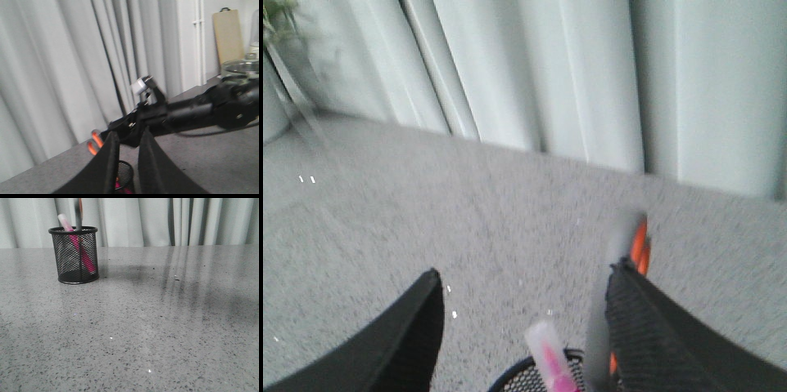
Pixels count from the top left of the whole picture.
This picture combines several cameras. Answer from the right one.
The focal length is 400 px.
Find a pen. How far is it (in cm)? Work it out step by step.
Location: (546, 346)
Endpoints: (535, 366), (565, 354)
Size in the image = sqrt((565 - 535)^2 + (366 - 354)^2) = 32 px
Actual size: about 1.6 cm
Depth = focal length * actual size / size in the image = 400 * 1.6 / 32 = 20.0 cm
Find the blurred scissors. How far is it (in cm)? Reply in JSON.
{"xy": [639, 245], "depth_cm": 16.4}
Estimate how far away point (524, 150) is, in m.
0.60
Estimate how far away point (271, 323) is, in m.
0.41
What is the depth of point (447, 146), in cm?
65.7
